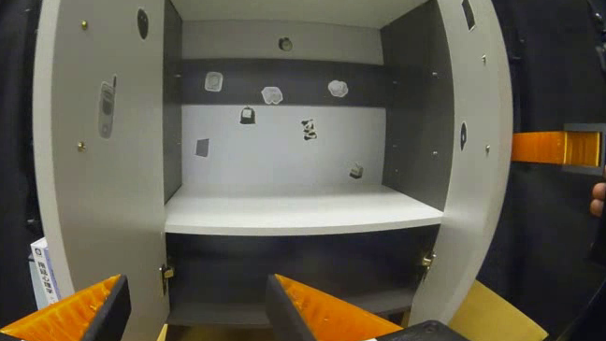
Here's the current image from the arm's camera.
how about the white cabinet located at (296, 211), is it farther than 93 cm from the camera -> no
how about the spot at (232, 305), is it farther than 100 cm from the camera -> no
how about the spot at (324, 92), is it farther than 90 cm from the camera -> no
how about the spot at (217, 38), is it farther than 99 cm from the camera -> no
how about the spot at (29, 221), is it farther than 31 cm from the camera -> yes
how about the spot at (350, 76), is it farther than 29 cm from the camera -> yes
